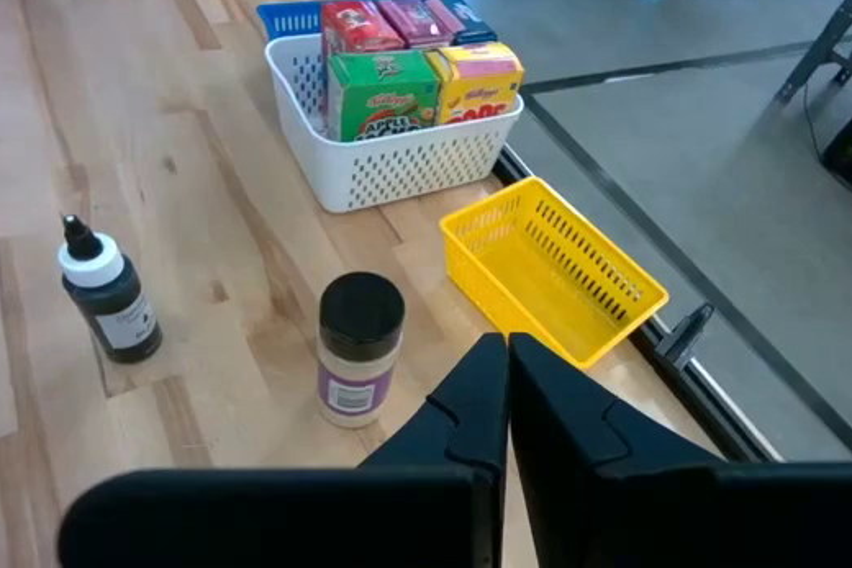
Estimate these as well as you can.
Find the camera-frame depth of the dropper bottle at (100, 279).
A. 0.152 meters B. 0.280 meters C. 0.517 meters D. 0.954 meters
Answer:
B.
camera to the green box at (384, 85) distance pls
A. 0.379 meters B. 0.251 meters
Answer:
A.
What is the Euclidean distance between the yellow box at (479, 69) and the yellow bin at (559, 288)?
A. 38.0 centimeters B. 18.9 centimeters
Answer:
B.
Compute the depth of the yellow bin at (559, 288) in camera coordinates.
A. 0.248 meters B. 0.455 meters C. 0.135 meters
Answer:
B.
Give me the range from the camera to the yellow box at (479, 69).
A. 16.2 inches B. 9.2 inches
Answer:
A.
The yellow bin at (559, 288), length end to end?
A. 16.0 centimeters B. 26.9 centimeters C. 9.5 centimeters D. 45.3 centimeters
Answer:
A.
